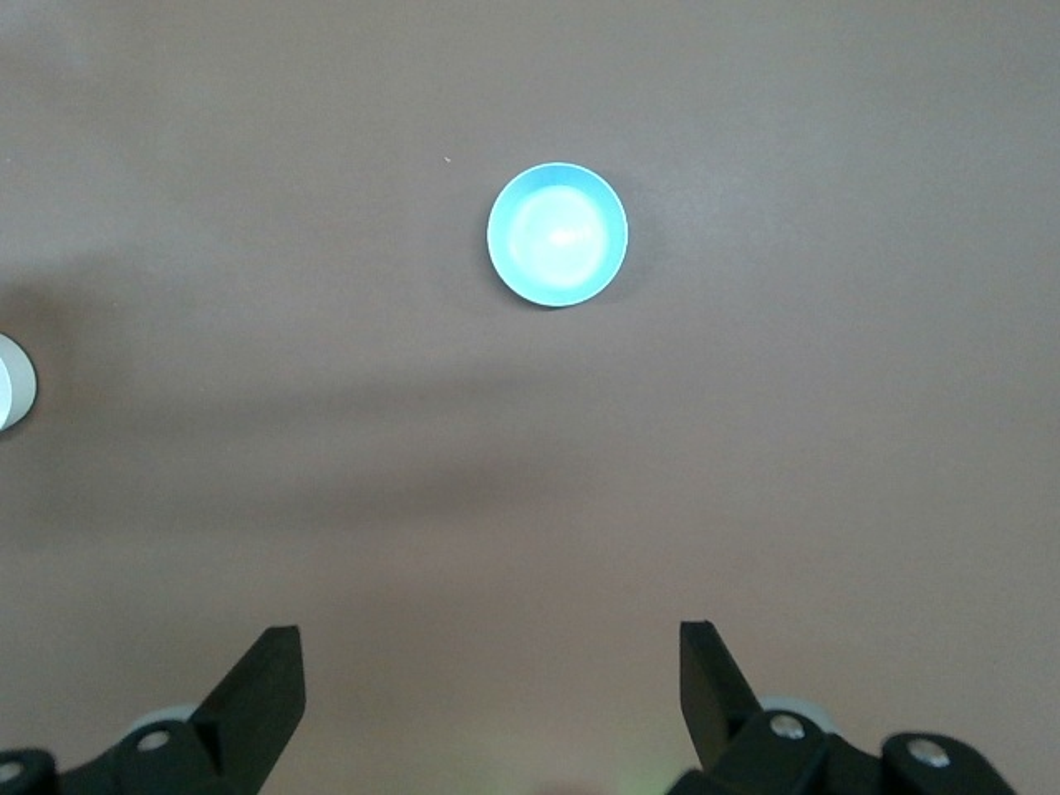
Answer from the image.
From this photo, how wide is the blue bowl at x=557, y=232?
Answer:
4.9 inches or so.
